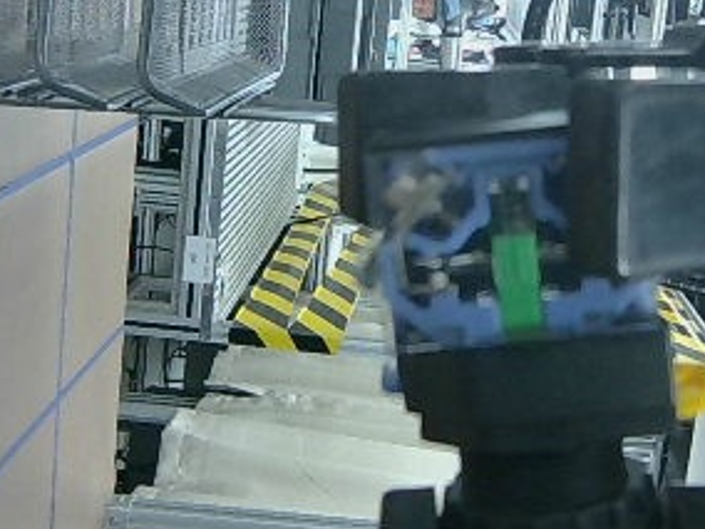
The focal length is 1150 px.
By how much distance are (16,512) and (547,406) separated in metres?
1.012

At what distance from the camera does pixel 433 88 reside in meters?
0.148

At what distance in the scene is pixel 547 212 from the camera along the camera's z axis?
138 millimetres

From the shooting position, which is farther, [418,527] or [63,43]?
[63,43]

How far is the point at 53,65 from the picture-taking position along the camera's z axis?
72.6 centimetres

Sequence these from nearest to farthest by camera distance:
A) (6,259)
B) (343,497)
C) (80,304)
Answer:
(6,259) < (80,304) < (343,497)

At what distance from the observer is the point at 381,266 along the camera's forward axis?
0.482 ft

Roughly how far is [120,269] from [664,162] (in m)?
1.252

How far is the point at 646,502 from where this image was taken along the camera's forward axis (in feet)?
0.480

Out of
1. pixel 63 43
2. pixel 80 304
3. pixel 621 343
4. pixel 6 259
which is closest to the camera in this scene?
pixel 621 343

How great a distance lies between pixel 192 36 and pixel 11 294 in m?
0.328

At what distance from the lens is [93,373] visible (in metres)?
1.275

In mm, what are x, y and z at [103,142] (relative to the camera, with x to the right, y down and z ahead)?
(-252, -124, 1189)

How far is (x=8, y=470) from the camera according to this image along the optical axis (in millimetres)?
1044

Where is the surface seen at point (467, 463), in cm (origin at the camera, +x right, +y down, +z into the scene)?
(1.5, 2.5, 14.7)

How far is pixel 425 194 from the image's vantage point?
0.143 metres

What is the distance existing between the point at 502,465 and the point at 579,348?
0.058 ft

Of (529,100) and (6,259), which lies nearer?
(529,100)

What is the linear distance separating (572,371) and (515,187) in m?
0.023

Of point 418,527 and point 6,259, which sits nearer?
point 418,527

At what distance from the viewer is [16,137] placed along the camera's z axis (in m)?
0.932

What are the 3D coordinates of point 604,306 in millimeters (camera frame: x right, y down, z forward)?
(30, 5, 137)

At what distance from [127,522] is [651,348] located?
52.69 inches
